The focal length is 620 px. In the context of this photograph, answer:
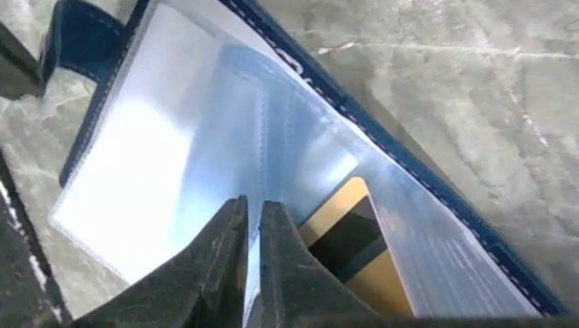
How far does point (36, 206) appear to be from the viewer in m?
0.23

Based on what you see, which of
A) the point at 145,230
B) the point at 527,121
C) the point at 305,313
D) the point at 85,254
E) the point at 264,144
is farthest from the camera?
the point at 85,254

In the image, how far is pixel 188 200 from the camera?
0.550ft

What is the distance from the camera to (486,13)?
117 millimetres

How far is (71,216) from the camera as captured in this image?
0.636 feet

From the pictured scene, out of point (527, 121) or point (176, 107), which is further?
point (176, 107)

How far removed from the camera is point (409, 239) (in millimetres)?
134

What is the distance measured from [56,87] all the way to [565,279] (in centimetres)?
16.0

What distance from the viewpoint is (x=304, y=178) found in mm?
145

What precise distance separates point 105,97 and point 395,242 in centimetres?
8.9

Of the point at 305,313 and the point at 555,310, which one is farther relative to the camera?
the point at 555,310

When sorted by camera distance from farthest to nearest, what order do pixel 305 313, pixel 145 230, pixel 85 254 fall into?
1. pixel 85 254
2. pixel 145 230
3. pixel 305 313

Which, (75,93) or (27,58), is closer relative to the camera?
(27,58)

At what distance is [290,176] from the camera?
147mm

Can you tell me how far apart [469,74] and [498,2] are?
0.049 ft

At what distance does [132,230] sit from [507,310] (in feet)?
0.35

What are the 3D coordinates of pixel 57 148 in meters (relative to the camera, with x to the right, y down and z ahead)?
(-0.081, -0.006, 0.212)

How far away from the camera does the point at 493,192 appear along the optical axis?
0.13 metres

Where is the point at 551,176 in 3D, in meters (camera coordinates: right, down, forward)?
(0.050, 0.002, 0.120)

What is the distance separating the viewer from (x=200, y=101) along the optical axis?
15.5 cm

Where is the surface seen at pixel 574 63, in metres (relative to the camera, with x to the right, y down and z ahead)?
(0.051, -0.018, 0.111)

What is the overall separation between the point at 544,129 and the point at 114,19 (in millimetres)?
115

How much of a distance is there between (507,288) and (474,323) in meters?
0.10
